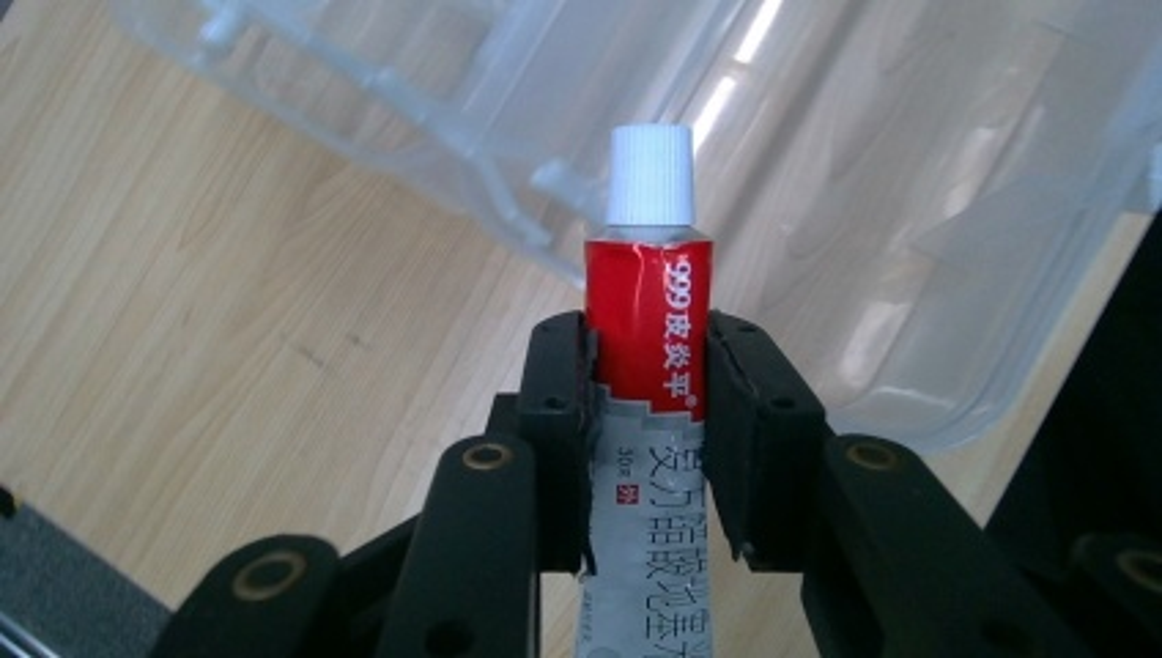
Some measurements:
Q1. is the white cap thinner than 2.9cm across
[A] Yes [B] No
A1. A

Q2. What's the distance to the white cap from the camera position?
[A] 9.7cm [B] 6.0cm
A2. A

Q3. Estimate the true distance between the glue tube at [648, 256] and the white cap at [650, 171]. Report lengths in centimeters.
A3. 1.4cm

